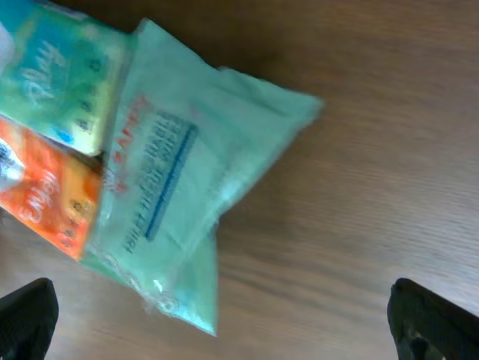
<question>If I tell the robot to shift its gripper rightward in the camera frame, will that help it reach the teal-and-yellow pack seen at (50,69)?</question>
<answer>no</answer>
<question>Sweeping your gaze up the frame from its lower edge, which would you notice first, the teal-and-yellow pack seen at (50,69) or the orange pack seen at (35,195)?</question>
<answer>the orange pack</answer>
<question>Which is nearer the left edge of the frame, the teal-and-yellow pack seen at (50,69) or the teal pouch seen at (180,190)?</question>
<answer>the teal-and-yellow pack</answer>
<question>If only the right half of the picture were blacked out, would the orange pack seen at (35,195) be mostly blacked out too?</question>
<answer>no</answer>
